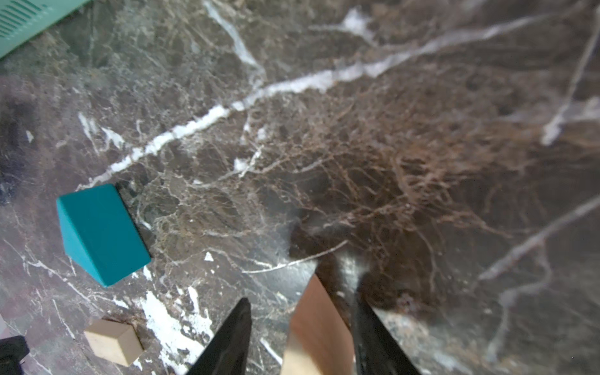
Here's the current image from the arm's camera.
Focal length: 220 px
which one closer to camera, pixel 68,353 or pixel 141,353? pixel 141,353
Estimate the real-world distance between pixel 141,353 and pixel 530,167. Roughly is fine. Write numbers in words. thirty centimetres
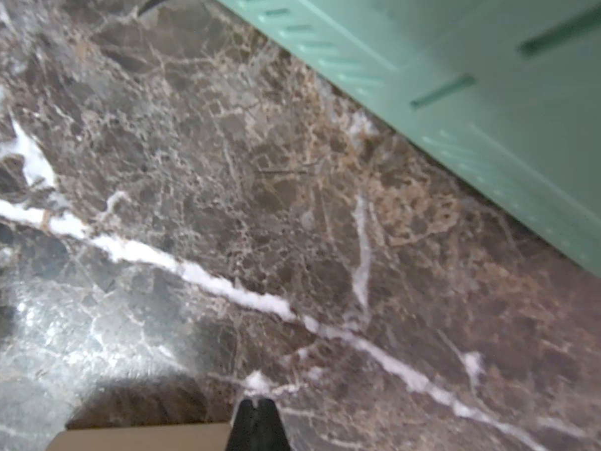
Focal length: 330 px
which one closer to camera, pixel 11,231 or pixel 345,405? pixel 11,231
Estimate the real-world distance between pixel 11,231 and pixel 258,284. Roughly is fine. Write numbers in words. eight centimetres
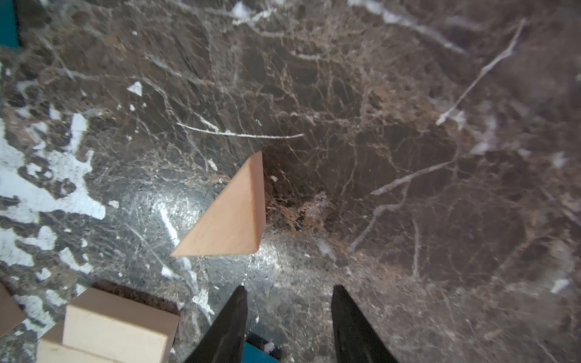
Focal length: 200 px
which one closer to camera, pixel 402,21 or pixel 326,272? pixel 402,21
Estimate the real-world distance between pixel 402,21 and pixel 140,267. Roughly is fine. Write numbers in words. nineteen centimetres
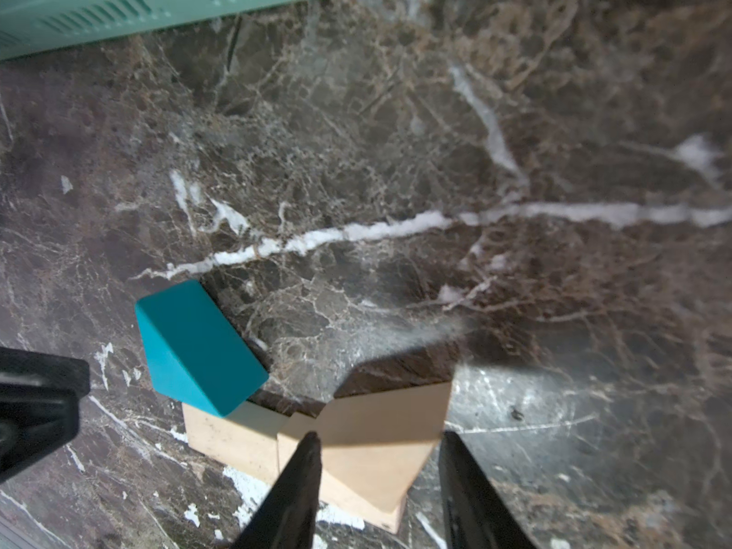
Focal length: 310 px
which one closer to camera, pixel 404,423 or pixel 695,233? pixel 695,233
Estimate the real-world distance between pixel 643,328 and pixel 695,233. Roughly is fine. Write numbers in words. three centimetres
